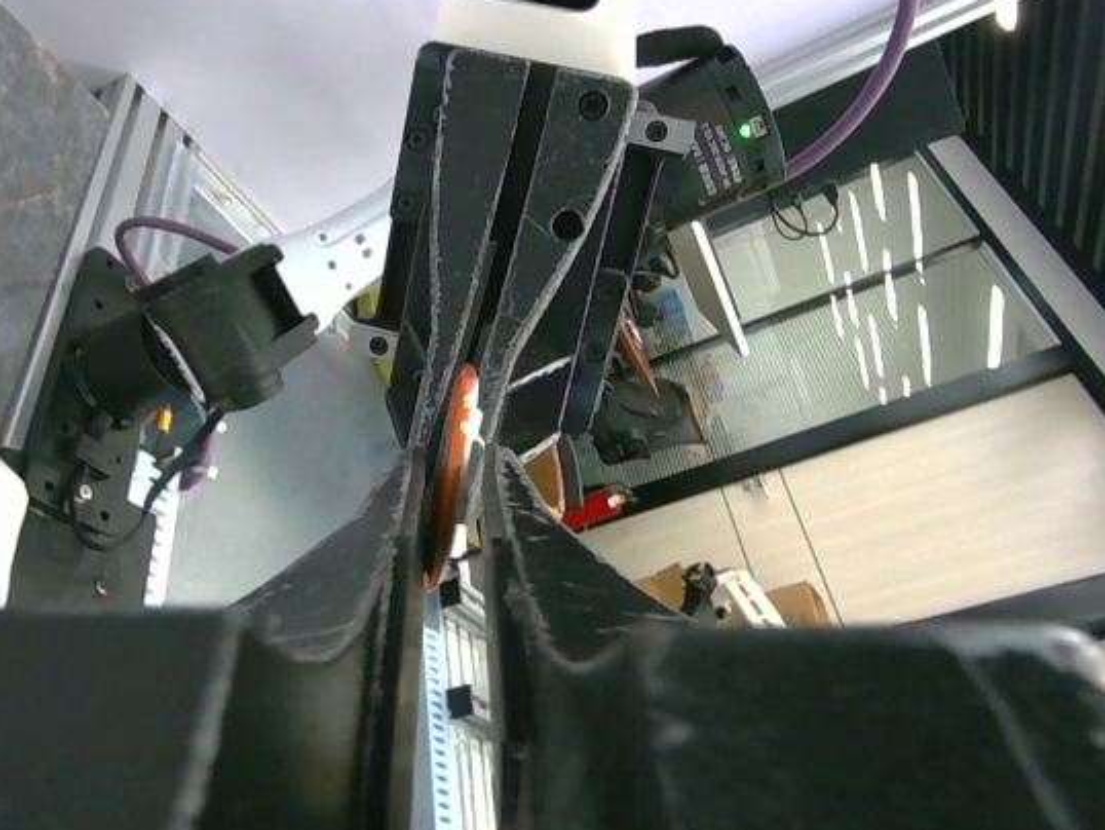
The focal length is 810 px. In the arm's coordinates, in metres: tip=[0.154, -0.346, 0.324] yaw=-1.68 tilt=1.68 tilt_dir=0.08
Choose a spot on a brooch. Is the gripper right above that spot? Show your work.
Brooch: at (459, 424)
Going straight down, the gripper lands at: (454, 455)
Error right in the picture ~ -0.003 m
Error up in the picture ~ 0.006 m
Picture right, in the arm's axes = (cos(yaw), sin(yaw)) = (cos(-1.68), sin(-1.68)) = (-0.109, -0.994)
Picture up, in the arm's axes = (-sin(yaw), cos(yaw)) = (0.994, -0.109)
Move = error right * picture right + error up * picture up = -0.003 * (-0.109, -0.994) + 0.006 * (0.994, -0.109) = (0.006, 0.002) m
Target = tip + move = (0.154, -0.346) + (0.006, 0.002) = (0.160, -0.344) m
Distance to move = sqrt(0.006**2 + 0.002**2) = 0.006 m
Lined up (within 0.02 m)? 0.006 < 0.02, so yes
